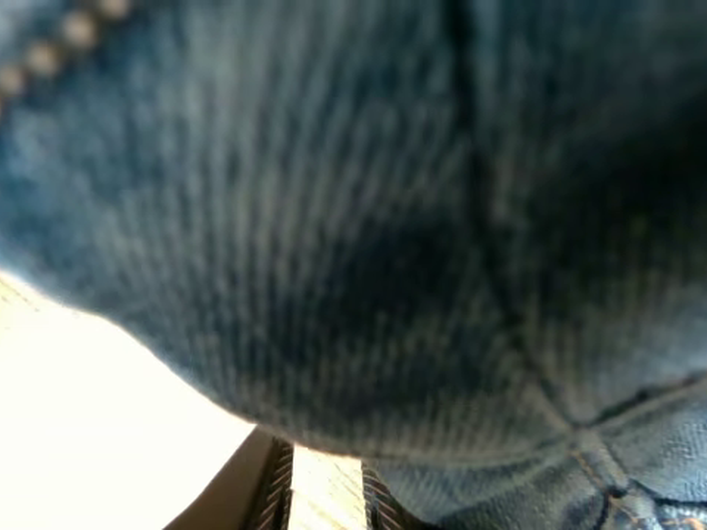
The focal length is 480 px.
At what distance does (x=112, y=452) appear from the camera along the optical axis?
144 millimetres

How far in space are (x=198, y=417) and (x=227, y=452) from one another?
1.4cm

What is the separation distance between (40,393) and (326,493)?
88 mm

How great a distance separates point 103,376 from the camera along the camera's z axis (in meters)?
0.12

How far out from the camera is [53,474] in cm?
17.2

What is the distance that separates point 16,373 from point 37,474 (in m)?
0.07

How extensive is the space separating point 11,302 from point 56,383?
0.03 meters

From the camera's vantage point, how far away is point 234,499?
59 millimetres

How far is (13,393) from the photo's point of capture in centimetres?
14.1

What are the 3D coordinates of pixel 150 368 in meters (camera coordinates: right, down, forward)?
(-0.047, 0.024, 0.110)

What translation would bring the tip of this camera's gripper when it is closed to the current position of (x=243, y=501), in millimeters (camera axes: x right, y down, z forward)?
(-9, -4, -36)

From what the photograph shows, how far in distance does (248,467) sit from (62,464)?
136 millimetres

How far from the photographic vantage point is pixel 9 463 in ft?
0.59

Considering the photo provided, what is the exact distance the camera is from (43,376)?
0.419ft

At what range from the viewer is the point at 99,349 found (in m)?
0.11

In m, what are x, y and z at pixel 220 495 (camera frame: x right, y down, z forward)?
(-0.017, 0.030, 0.060)

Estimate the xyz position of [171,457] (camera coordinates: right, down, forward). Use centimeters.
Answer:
(-5.2, 5.5, 13.4)

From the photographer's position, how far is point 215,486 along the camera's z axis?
62 millimetres

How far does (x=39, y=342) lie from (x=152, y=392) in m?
0.03
